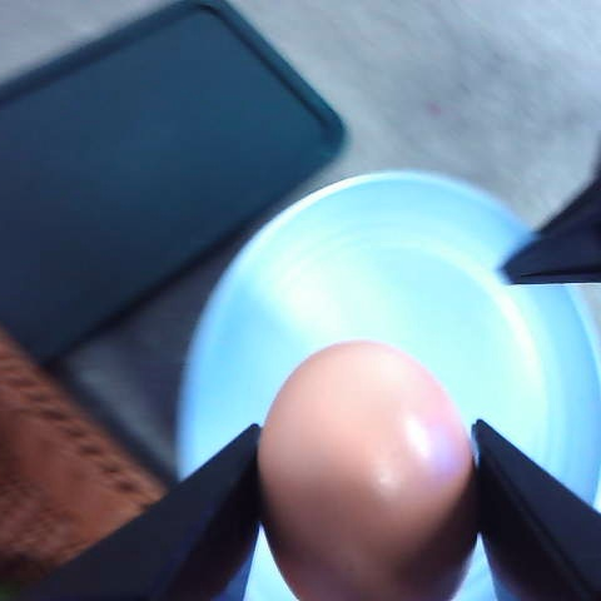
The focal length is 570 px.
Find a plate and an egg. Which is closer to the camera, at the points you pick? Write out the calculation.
Plate: pixel (390, 257), depth: about 27.7 cm
Egg: pixel (367, 462), depth: about 9.4 cm
Compare the depths: 9.4 < 27.7
Closer to the camera: egg
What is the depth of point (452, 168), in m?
0.430
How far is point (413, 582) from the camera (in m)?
0.093
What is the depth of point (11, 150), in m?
0.336
